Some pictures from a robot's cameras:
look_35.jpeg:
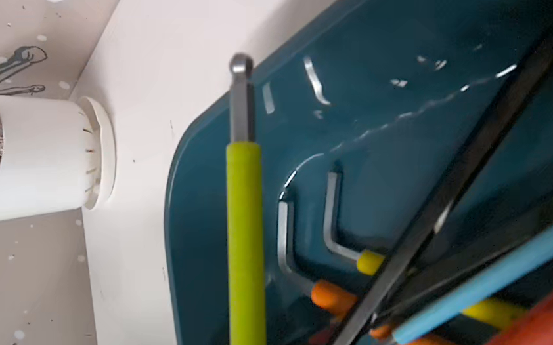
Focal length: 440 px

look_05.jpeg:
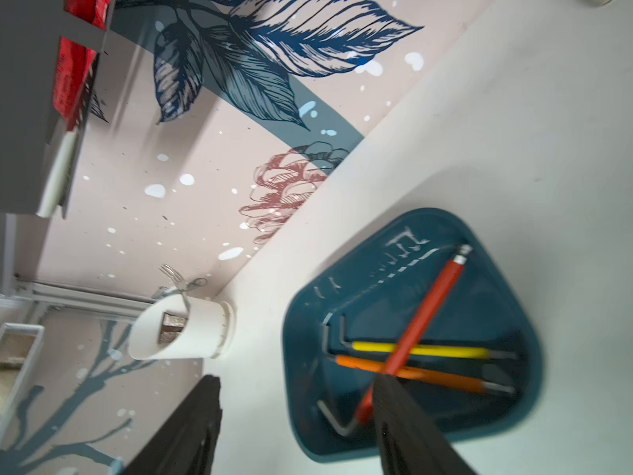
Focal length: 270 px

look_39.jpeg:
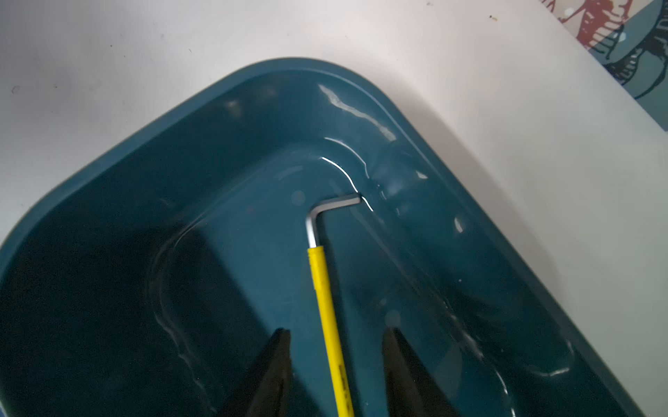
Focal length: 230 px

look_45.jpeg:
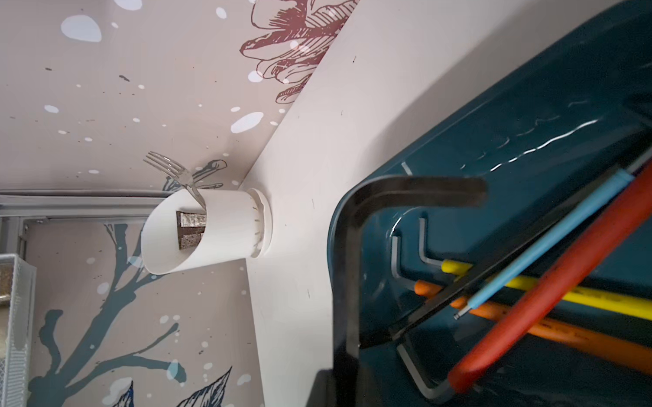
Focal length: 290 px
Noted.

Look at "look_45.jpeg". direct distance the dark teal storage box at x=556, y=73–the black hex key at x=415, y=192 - 9.8 cm
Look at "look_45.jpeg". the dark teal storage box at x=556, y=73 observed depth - 12.1 cm
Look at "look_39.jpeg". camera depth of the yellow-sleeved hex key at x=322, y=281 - 13.6 cm
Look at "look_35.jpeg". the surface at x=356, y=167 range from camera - 19.5 cm
